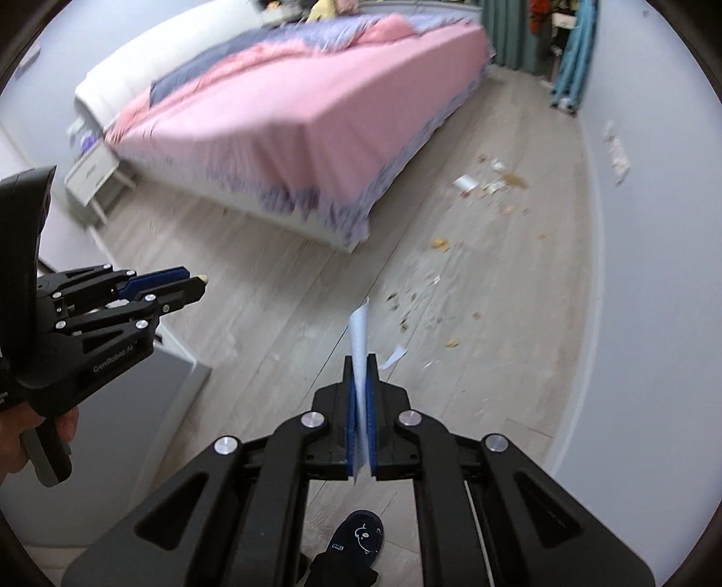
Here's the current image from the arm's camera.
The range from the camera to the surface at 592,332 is 0.547 meters.
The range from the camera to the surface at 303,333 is 0.722 meters.
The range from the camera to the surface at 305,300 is 0.763 meters.
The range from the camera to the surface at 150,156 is 0.923 meters.
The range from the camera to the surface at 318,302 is 0.753 meters.
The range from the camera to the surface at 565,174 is 0.852 meters.
